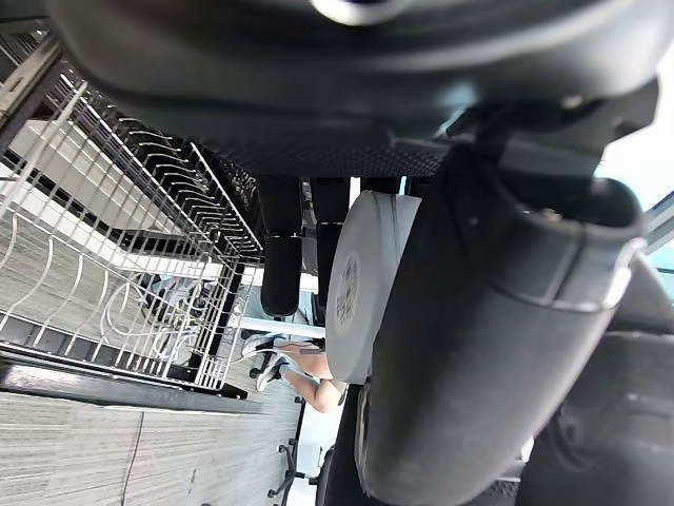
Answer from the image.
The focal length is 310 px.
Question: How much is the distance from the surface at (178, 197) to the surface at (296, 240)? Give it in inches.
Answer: I get 20.2 in.

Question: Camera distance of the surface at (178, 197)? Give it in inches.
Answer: Its depth is about 22.1 in.

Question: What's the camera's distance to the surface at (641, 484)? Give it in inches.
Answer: Depth: 3.0 in.

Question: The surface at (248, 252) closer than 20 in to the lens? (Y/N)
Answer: N

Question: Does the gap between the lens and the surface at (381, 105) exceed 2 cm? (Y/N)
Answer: Y

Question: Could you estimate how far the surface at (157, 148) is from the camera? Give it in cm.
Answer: Around 46.2 cm.

